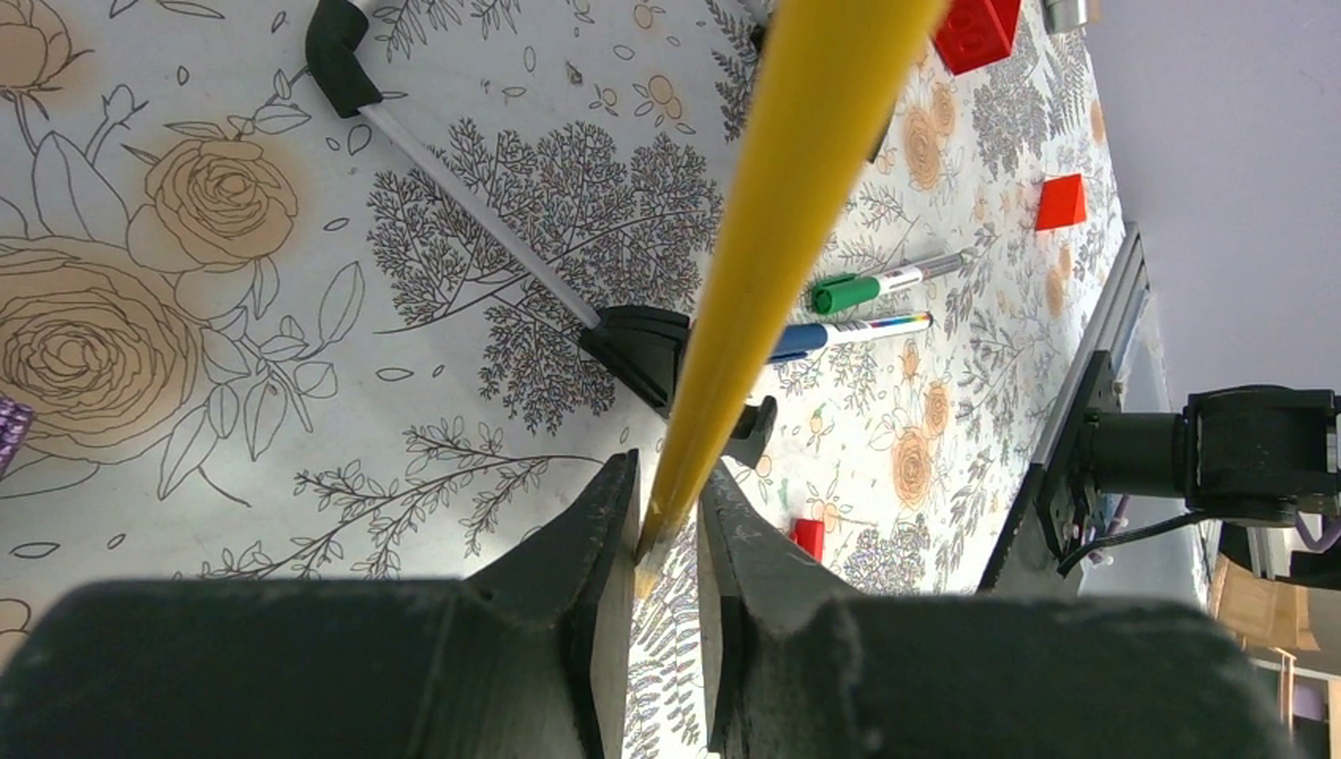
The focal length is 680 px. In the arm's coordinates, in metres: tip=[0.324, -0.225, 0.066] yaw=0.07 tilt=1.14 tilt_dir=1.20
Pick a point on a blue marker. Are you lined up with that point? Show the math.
Blue marker: pixel (807, 339)
Spot straight below the gripper: (524, 466)
Offset right in the picture ≈ 0.120 m
Offset up in the picture ≈ 0.049 m
Picture right, in the arm's axes = (cos(yaw), sin(yaw)) = (cos(0.07), sin(0.07)) = (0.998, 0.070)
Picture up, in the arm's axes = (-sin(yaw), cos(yaw)) = (-0.070, 0.998)
Move = offset right · picture right + offset up · picture up = 0.120 · (0.998, 0.070) + 0.049 · (-0.070, 0.998) = (0.116, 0.057) m
New position = tip + move = (0.324, -0.225) + (0.116, 0.057) = (0.440, -0.168) m
Distance to move = √(0.116² + 0.057²) = 0.129 m
Lined up (within 0.02 m)? 0.129 ≥ 0.02, so no
